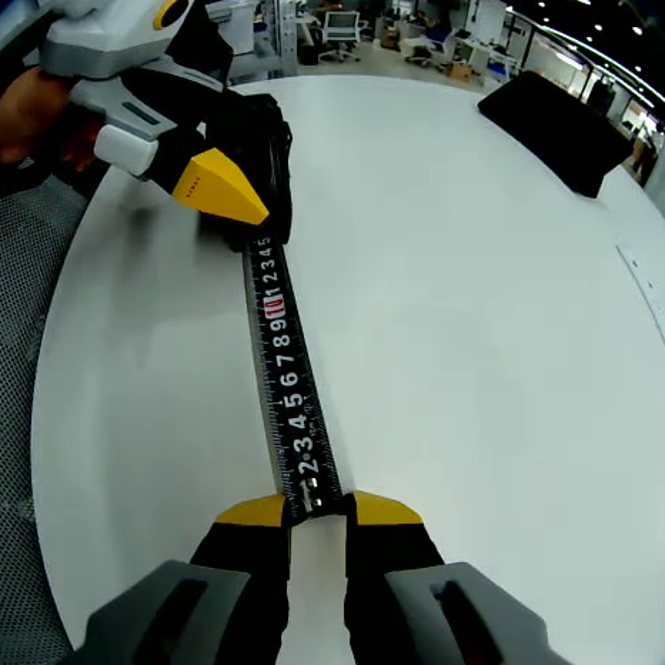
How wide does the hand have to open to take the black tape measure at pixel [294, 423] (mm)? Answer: about 22 mm
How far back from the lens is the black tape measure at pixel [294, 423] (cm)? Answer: about 11.7 cm
